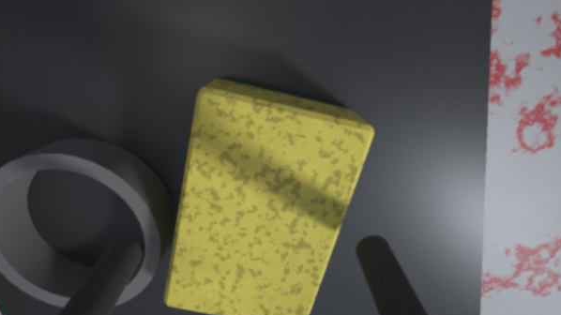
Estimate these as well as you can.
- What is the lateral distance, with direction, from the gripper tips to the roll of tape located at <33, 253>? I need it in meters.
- 0.124 meters left.
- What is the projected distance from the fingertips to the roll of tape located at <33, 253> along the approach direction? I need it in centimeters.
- 3.8 centimeters.
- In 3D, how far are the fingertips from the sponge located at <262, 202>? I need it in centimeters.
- 2.0 centimeters.
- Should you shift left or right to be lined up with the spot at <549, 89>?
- Right.
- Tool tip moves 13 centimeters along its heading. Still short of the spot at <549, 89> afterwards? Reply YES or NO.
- NO.
